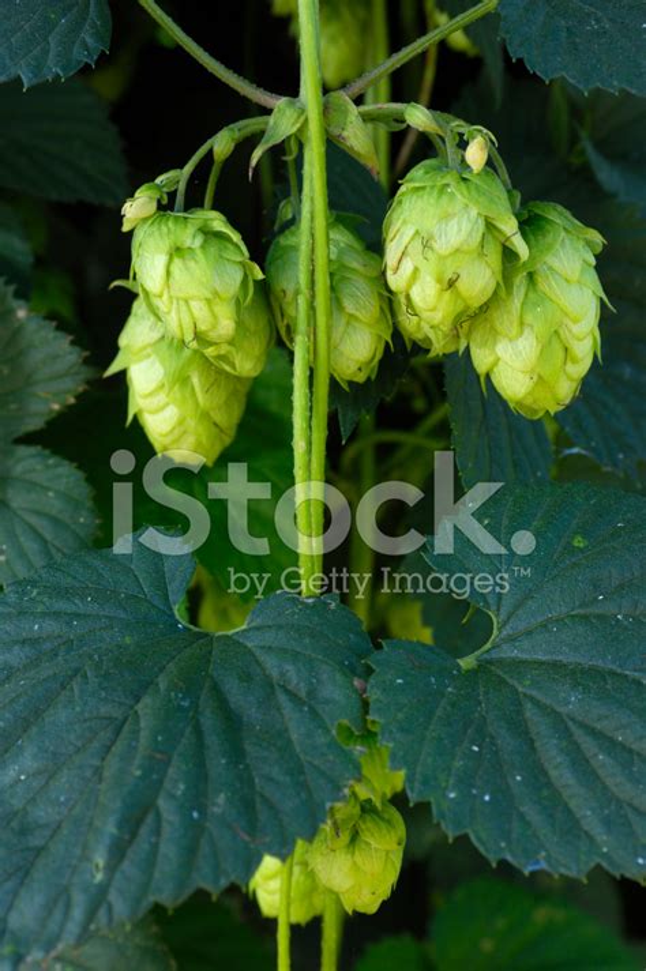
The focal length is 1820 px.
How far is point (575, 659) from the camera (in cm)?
32.2
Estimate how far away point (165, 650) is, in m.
0.32
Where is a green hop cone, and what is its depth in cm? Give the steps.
Location: (543, 315)
Endpoints: (521, 413), (567, 211)
Size in the image = sqrt((567 - 521)^2 + (413 - 211)^2) = 207 px
True size: about 3.8 cm
Distance from the camera = focal length * true size / size in the image = 1820 * 3.8 / 207 = 33.4 cm
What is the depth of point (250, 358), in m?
0.34
